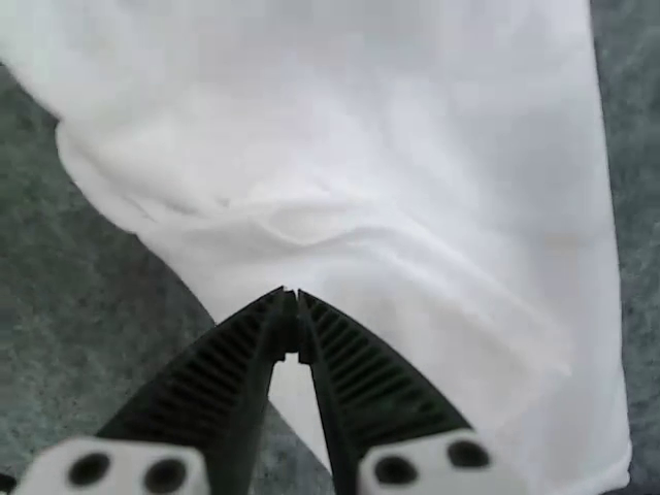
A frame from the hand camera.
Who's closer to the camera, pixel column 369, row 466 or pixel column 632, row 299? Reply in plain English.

Between pixel column 369, row 466 and pixel column 632, row 299, the one closer to the camera is pixel column 369, row 466.

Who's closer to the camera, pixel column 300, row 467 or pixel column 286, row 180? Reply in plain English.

Between pixel column 300, row 467 and pixel column 286, row 180, the one closer to the camera is pixel column 286, row 180.

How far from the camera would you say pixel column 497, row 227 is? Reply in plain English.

Pixel column 497, row 227 appears at a camera distance of 142 millimetres.

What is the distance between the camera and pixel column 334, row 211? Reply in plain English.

The distance from the camera to pixel column 334, row 211 comes out to 136 millimetres.

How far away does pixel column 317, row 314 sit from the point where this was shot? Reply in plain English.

The distance between the lens and pixel column 317, row 314 is 123 millimetres.

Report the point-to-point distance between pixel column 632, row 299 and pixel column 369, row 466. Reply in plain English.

Between pixel column 632, row 299 and pixel column 369, row 466, the distance is 128 millimetres.

